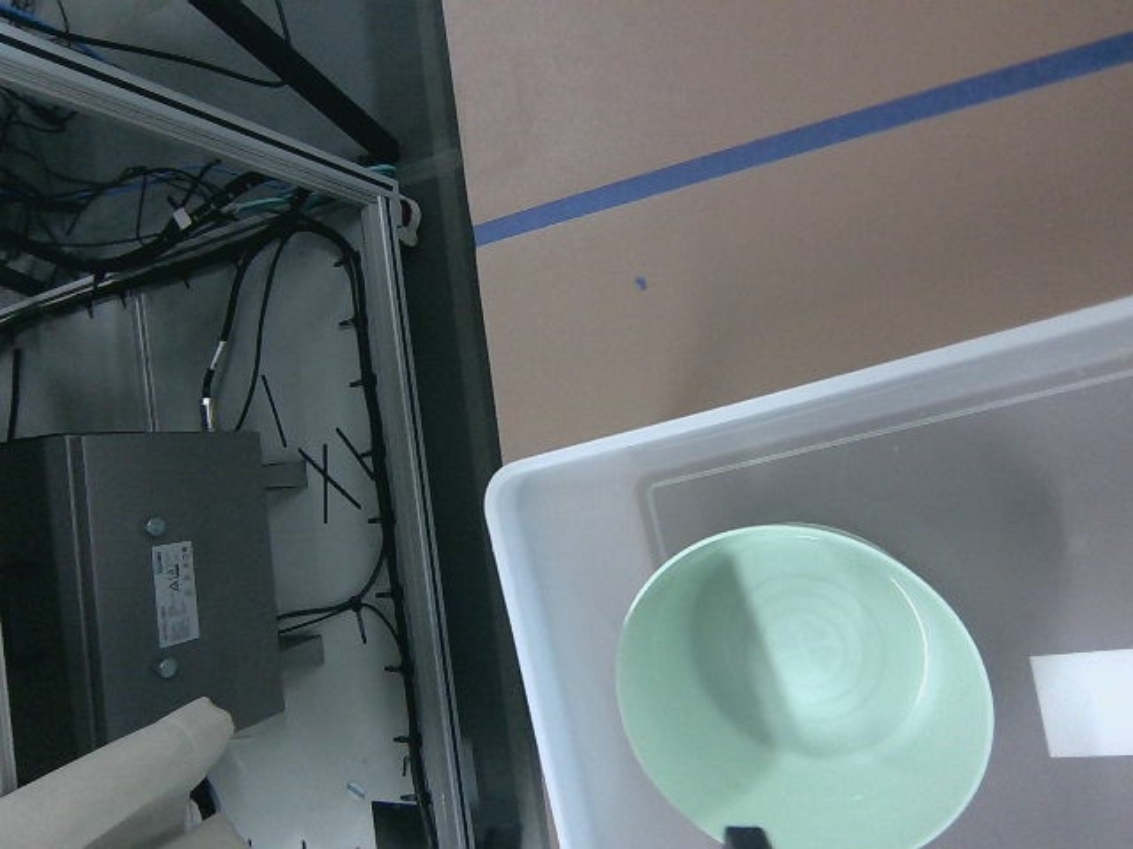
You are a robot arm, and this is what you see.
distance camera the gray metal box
41.4 inches
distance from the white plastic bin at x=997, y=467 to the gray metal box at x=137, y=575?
41.4 inches
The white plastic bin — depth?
11.4 inches
